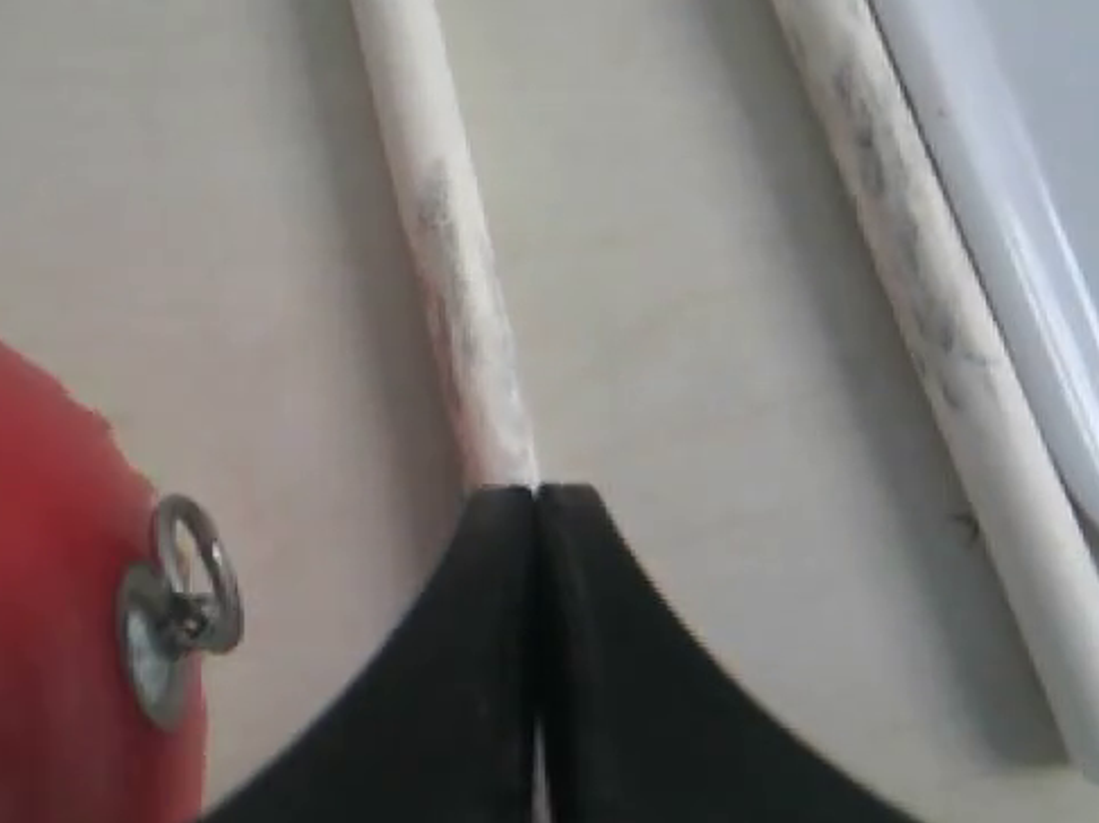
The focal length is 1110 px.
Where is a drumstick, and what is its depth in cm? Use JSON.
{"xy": [1061, 609], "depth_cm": 18.3}
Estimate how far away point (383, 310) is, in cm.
18.5
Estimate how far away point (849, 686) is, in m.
0.182
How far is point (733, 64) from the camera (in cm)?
18.8
